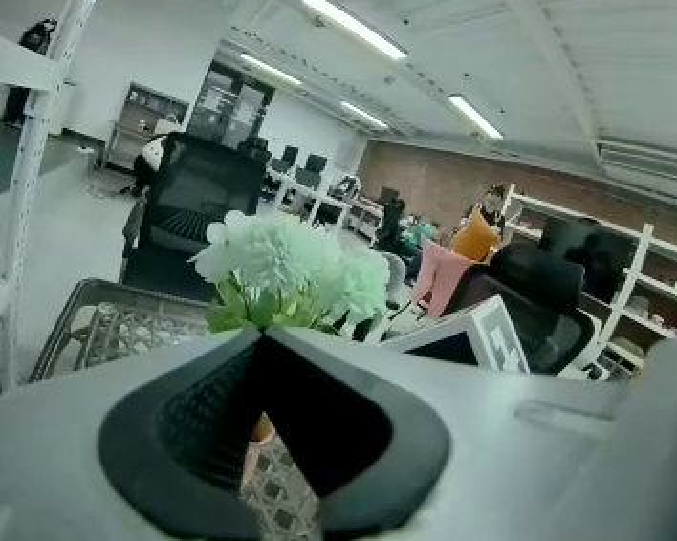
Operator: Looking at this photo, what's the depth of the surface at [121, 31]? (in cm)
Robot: Maybe 211.3 cm.
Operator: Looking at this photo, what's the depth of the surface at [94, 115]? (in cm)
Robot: Maybe 244.1 cm.
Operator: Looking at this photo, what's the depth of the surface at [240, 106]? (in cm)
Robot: Maybe 367.0 cm.
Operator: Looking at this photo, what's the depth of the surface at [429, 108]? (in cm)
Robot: Maybe 427.6 cm.
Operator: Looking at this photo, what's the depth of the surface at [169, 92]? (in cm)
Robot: Maybe 287.2 cm.
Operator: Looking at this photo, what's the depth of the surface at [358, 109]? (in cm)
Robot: Maybe 423.0 cm.
